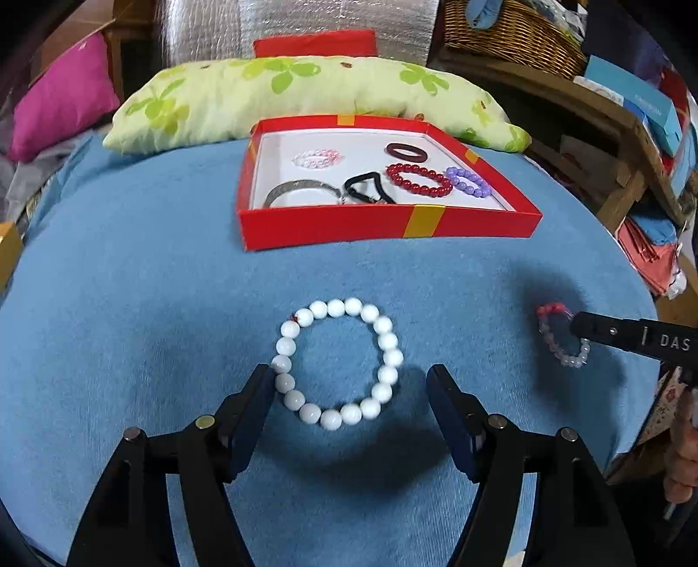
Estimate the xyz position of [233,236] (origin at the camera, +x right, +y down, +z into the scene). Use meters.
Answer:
(-0.086, -0.047, 0.183)

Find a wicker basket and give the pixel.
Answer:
[515, 31]

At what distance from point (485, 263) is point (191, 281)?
0.21 meters

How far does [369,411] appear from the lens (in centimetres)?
11.4

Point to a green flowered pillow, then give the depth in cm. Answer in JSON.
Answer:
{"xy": [284, 100], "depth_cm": 30.4}

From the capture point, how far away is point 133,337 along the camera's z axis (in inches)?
4.86

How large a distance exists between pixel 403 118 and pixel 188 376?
1.407 feet

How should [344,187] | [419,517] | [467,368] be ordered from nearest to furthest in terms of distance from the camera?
[419,517] < [467,368] < [344,187]

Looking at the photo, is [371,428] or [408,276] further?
[408,276]

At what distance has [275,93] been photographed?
0.29 metres

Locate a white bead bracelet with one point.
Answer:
[336, 307]

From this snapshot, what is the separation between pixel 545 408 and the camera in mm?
119

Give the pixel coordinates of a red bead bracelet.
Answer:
(418,179)

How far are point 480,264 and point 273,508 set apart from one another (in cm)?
20.2

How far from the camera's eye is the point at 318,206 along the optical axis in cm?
15.5

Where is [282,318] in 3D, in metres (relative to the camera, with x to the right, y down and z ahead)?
(-0.036, 0.010, 0.143)

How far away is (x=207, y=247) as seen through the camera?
0.568 feet

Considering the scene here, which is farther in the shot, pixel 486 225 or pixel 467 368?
pixel 486 225

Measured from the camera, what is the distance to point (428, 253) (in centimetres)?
18.5

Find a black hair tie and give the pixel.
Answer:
(366, 187)

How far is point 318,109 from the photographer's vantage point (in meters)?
0.32

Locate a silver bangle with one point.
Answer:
(301, 192)

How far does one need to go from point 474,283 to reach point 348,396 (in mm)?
116
